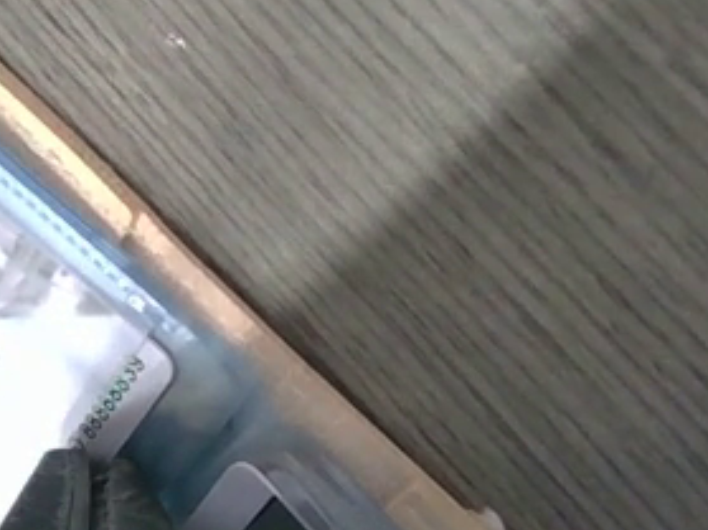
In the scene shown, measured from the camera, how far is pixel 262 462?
127 mm

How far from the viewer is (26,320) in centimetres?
13.5

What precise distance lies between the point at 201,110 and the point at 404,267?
28 mm

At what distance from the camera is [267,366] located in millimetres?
125

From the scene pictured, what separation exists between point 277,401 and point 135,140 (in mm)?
34

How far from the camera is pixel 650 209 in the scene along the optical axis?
103mm

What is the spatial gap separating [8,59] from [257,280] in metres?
0.041

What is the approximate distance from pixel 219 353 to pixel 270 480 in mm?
16

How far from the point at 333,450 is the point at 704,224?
0.149ft

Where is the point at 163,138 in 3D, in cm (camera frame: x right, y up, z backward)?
(-2.2, 1.4, -12.4)

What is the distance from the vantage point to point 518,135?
106mm

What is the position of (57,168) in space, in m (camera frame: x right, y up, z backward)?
(-0.036, 0.012, -0.129)

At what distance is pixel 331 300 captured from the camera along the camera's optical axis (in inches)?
4.79

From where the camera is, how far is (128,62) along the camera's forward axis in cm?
12.2

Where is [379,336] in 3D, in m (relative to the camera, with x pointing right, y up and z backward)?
(0.002, -0.008, -0.121)

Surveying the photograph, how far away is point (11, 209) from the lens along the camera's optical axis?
0.128 meters

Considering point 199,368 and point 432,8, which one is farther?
point 199,368

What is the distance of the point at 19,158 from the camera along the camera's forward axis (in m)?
0.130

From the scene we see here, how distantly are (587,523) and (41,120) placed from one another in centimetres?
7.5
